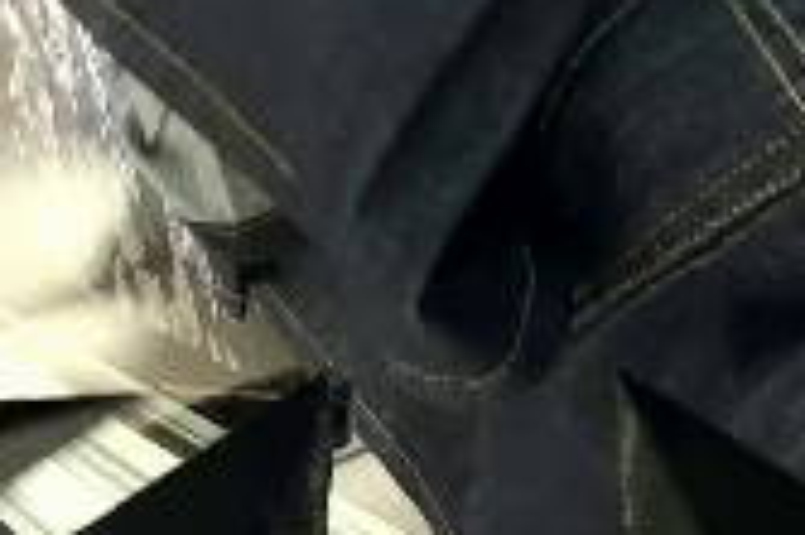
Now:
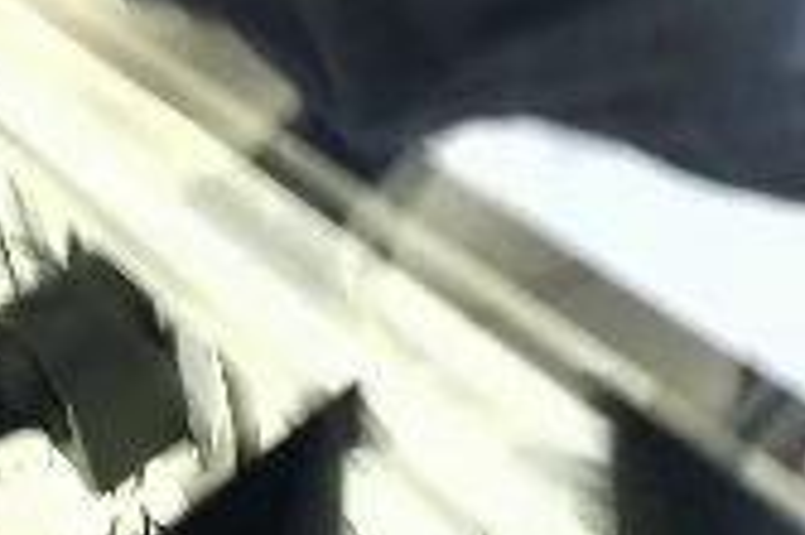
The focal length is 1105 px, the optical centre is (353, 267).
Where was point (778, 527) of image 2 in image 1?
on the gripper
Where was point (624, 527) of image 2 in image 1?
on the gripper
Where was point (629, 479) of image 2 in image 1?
on the gripper
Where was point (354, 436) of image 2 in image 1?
on the gripper
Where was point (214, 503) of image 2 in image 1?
on the gripper
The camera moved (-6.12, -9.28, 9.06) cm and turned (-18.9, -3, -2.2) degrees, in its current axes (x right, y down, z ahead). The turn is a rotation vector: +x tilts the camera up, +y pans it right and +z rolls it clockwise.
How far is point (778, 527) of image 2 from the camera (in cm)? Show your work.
Same point in image 1: it moves with the camera, so can't triangulate
Depth ≈ 11.3 cm
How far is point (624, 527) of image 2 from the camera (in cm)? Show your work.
Same point in image 1: it moves with the camera, so can't triangulate
Depth ≈ 12.9 cm
